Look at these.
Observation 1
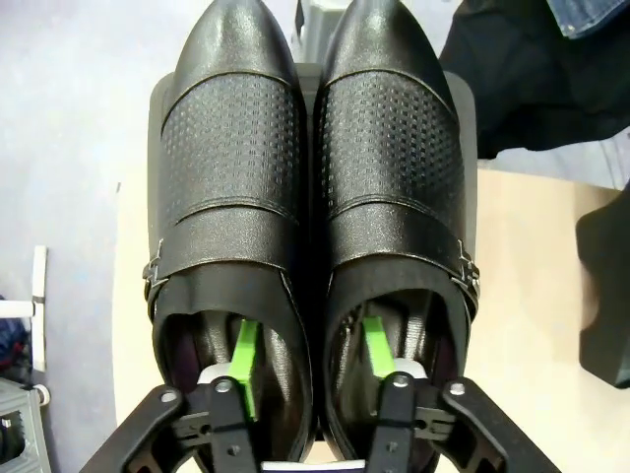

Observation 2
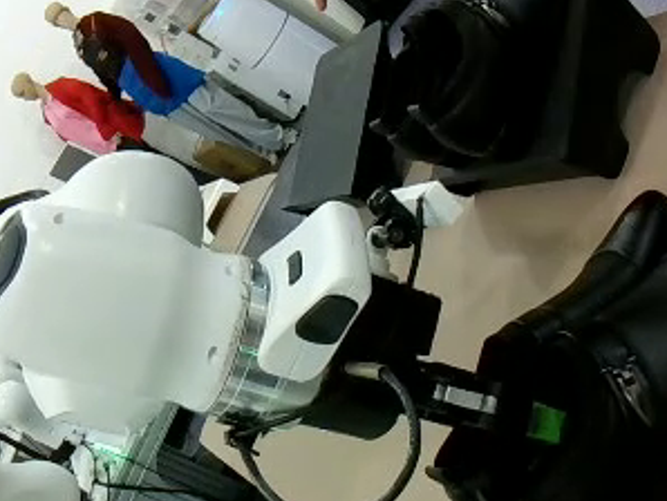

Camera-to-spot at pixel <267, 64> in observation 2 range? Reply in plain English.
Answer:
The depth is 410.4 cm.
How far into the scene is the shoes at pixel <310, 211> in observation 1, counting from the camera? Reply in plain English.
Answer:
It's about 15.9 cm away.
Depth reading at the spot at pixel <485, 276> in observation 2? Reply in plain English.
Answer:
Its depth is about 77.6 cm.
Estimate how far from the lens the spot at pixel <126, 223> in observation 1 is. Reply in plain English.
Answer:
31.2 cm from the camera.
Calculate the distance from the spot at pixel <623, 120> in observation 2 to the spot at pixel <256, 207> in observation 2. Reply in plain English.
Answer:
~169.3 cm
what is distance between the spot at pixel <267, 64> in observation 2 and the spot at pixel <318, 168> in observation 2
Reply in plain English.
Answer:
That's roughly 311.8 cm.
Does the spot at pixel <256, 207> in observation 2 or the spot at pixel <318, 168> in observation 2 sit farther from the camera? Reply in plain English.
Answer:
The spot at pixel <256, 207> in observation 2 is the farther one.
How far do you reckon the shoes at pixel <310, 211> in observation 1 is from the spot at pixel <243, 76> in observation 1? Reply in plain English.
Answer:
Just about 6.9 cm.
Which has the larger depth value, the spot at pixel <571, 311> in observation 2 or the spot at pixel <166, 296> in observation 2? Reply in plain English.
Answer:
It's the spot at pixel <571, 311> in observation 2.
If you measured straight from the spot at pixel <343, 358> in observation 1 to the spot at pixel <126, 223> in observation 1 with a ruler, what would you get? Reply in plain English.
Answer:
It comes to 27.3 cm.
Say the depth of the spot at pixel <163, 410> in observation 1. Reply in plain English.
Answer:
9.2 cm from the camera.
